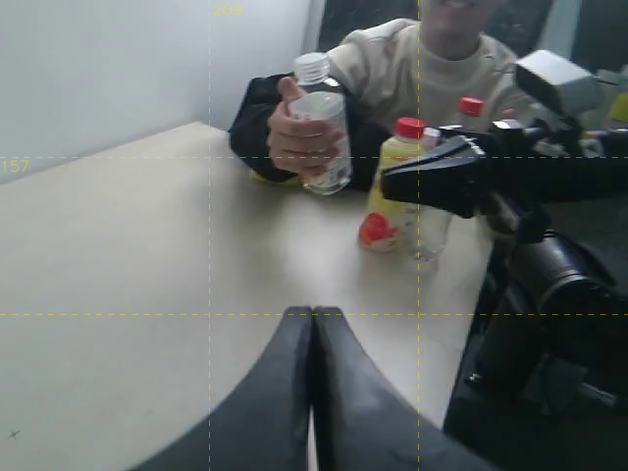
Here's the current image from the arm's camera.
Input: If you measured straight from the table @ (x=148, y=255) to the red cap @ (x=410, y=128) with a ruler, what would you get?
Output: 38.2 centimetres
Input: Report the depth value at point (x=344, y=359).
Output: 9.0 centimetres
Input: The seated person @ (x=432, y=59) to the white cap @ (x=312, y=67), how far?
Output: 44.0 centimetres
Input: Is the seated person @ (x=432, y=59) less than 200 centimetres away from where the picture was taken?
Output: yes
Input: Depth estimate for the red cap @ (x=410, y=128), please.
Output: 64.5 centimetres
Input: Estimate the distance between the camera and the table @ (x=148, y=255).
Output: 62.7 centimetres
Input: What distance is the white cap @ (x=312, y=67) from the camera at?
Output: 51.1 centimetres
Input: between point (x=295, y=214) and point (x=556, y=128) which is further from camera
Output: point (x=295, y=214)
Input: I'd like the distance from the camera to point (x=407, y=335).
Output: 56.7 centimetres
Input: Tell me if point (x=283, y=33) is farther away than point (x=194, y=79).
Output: yes
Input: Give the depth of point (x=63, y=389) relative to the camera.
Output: 43.7 centimetres
